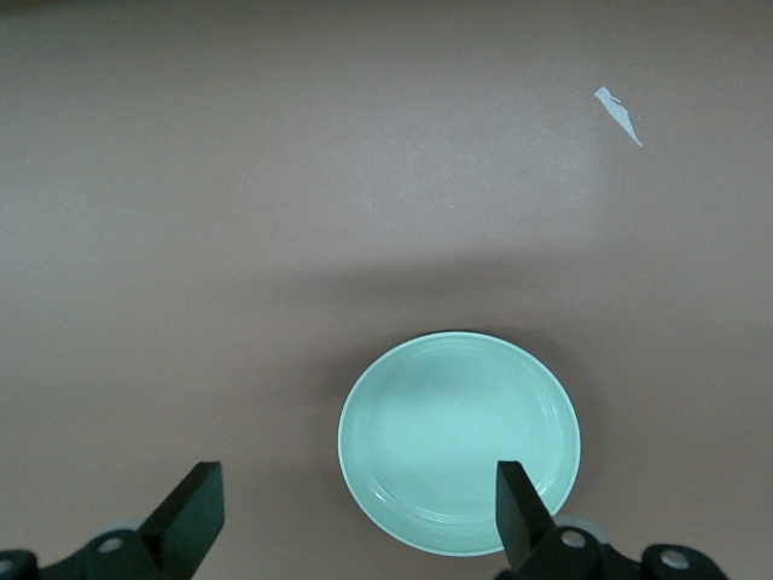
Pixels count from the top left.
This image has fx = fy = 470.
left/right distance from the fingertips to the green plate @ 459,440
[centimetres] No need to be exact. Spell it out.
seven centimetres to the right
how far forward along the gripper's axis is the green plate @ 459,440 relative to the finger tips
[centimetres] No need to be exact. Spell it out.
twenty-three centimetres
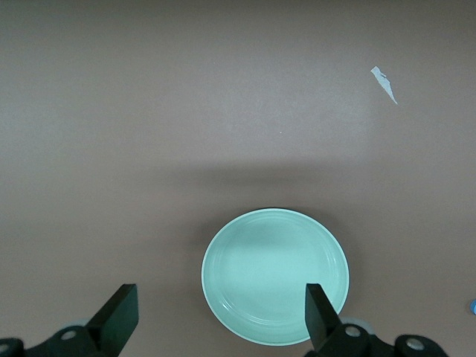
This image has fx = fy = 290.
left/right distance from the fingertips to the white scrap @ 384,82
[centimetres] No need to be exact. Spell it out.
nineteen centimetres to the right
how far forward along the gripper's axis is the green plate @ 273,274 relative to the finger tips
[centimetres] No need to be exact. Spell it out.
twenty-four centimetres
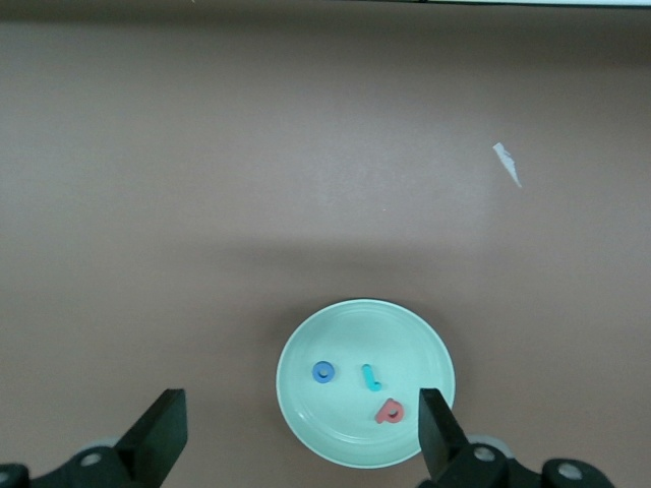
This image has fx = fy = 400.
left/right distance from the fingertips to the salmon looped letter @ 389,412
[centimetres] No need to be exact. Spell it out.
eight centimetres to the right
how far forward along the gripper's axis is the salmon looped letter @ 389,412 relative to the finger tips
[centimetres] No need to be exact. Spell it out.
twenty-eight centimetres
